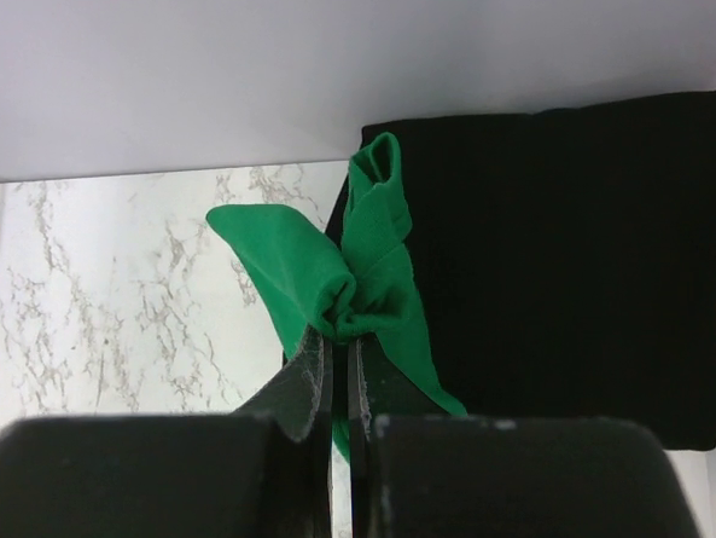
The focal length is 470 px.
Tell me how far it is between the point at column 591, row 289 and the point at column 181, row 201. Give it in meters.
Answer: About 0.378 m
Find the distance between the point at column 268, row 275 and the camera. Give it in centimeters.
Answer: About 15.4 cm
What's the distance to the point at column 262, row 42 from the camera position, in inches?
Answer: About 10.7 in
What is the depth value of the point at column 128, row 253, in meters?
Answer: About 0.473 m
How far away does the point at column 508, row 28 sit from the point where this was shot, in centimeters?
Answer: About 25.4 cm
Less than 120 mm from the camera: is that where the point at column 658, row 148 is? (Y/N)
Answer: N
